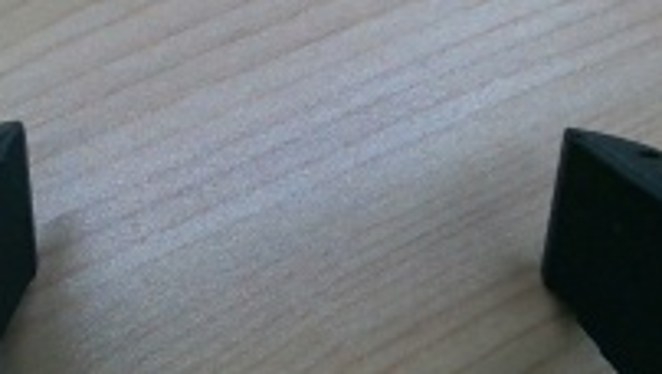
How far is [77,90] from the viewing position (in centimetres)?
11.7

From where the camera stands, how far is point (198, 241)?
0.111 metres

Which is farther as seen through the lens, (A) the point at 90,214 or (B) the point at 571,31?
(B) the point at 571,31

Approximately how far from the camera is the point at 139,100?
0.387 feet

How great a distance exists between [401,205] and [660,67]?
2.22 inches

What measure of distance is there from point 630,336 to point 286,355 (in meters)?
0.046

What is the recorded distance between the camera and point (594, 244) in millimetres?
88

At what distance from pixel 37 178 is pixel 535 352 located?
3.21 inches

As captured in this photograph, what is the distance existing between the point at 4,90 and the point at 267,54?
4.6 centimetres

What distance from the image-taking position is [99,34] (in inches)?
4.79

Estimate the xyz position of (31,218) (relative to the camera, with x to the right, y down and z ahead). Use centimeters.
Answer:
(-3.9, 0.4, 8.8)

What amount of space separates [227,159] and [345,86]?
2.5 cm

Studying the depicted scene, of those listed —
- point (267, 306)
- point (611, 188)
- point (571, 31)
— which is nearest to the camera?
point (611, 188)

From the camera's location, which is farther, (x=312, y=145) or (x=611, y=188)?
(x=312, y=145)

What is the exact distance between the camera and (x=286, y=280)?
0.365 feet

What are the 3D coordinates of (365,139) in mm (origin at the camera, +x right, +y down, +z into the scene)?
(5, -8, 122)

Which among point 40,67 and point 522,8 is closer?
point 40,67

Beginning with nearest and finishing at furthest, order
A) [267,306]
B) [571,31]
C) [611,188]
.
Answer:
[611,188]
[267,306]
[571,31]

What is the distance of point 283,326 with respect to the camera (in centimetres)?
10.8

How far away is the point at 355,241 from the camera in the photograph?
0.115m

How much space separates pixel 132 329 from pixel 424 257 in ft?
0.152

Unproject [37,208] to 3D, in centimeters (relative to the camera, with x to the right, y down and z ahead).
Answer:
(-4.7, 0.4, 10.9)

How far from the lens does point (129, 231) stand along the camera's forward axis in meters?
0.110
